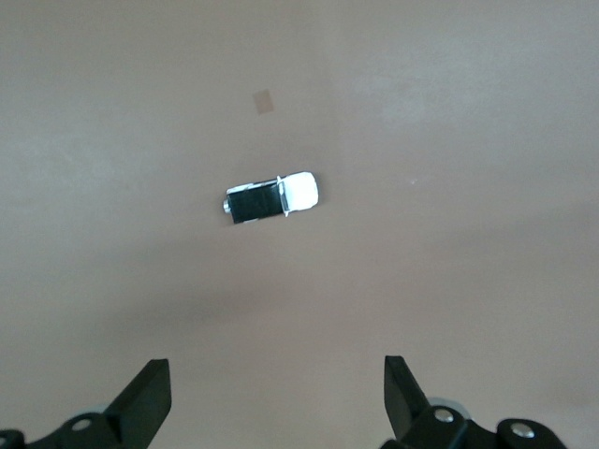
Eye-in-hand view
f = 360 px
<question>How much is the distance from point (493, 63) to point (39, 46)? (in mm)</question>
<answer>Approximately 631 mm.</answer>
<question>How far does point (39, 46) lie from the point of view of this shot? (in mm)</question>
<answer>Approximately 496 mm.</answer>
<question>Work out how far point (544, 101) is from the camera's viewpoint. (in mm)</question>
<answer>Approximately 516 mm.</answer>
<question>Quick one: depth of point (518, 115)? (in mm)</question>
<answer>Approximately 520 mm.</answer>
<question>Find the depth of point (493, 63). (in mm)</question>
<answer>Approximately 506 mm.</answer>
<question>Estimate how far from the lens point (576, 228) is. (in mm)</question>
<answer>Approximately 552 mm.</answer>
